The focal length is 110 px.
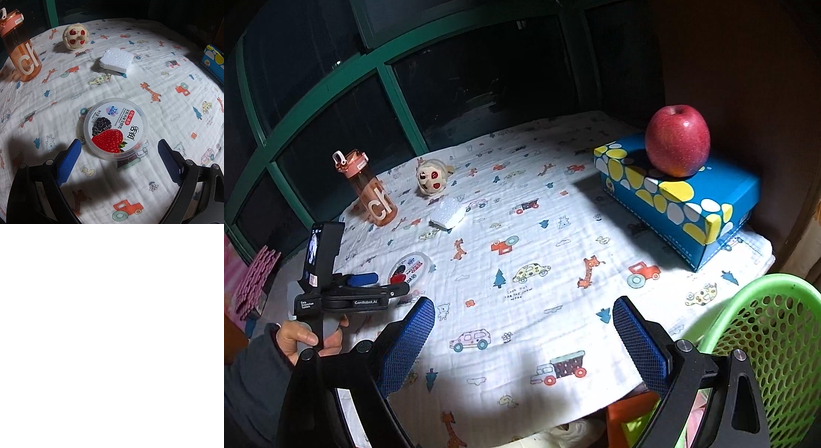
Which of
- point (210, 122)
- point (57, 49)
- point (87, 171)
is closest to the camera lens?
point (87, 171)

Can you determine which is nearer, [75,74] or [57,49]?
[75,74]

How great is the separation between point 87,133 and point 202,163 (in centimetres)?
19.3

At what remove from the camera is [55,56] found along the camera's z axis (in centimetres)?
26.6

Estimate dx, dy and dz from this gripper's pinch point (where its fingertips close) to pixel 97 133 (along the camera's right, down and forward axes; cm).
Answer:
(-2.9, -0.6, 0.4)

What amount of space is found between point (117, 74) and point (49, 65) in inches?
7.94

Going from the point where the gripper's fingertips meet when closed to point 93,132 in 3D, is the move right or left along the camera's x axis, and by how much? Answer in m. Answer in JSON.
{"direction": "left", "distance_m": 0.033}

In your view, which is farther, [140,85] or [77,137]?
[140,85]

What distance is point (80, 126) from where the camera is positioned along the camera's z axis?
15.8 centimetres

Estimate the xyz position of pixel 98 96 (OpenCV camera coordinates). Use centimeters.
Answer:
(-2.4, -2.8, 18.4)

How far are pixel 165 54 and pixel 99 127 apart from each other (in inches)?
11.20

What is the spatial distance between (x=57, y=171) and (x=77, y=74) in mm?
198

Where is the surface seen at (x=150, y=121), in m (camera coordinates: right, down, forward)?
(0.060, 0.015, 0.158)

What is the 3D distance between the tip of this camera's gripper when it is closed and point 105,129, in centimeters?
2.2

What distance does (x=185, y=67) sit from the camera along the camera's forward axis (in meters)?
0.23

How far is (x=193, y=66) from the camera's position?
0.23m

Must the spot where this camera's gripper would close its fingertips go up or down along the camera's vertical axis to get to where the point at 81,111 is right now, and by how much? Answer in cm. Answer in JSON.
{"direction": "up", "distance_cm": 3.4}

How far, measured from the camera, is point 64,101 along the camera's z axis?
180mm

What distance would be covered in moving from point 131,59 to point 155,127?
14.6 centimetres

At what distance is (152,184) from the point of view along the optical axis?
0.11 metres

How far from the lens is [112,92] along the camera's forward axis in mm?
187

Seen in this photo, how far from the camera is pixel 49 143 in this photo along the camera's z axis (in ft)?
0.47

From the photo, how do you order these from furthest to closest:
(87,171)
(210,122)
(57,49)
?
1. (57,49)
2. (210,122)
3. (87,171)

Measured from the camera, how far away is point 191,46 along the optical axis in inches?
12.25

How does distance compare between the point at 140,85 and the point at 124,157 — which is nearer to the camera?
the point at 124,157

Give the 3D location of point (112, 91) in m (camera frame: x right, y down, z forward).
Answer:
(0.001, -0.035, 0.188)

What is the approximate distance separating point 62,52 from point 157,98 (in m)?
0.30
